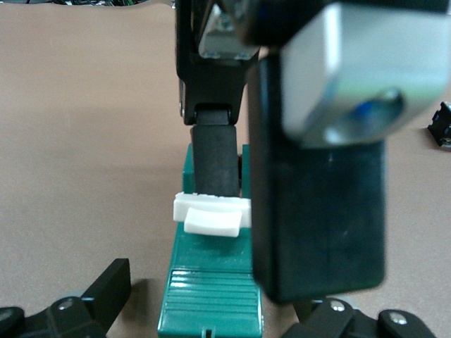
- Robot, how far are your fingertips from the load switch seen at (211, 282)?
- 45 mm
